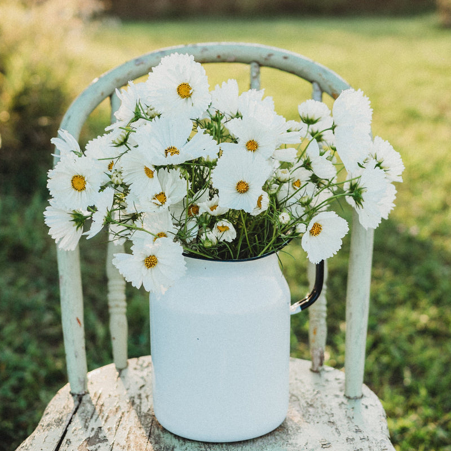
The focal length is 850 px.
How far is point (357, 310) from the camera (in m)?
1.237
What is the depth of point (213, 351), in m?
1.069
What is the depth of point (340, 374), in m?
1.330
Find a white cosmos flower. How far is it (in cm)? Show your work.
Pixel: (173, 141)
Edge pixels: (133, 137), (217, 146)
Size in pixels = √((217 - 133)² + (146 - 137)²) = 84 px
True size ≈ 9.4 cm
Distance = focal length · true size / size in pixels = 850 · 9.4 / 84 = 95.1 cm
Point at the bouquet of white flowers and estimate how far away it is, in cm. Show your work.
Pixel: (219, 174)
Edge pixels: (49, 188), (402, 163)
Size in pixels = √((402 - 49)² + (188 - 163)²) = 354 px
True size ≈ 41.7 cm
Distance = focal length · true size / size in pixels = 850 · 41.7 / 354 = 100.1 cm
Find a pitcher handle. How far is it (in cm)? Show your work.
Pixel: (313, 292)
Edge pixels: (293, 314), (323, 260)
Size in pixels = √((323 - 293)² + (314 - 260)²) = 62 px
True size ≈ 8.3 cm
Distance = focal length · true size / size in pixels = 850 · 8.3 / 62 = 113.8 cm
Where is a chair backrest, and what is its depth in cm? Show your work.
Pixel: (116, 282)
Edge pixels: (190, 45), (314, 370)
Size in pixels = √((314 - 190)² + (370 - 45)²) = 348 px
True size ≈ 51.0 cm
Distance = focal length · true size / size in pixels = 850 · 51.0 / 348 = 124.6 cm
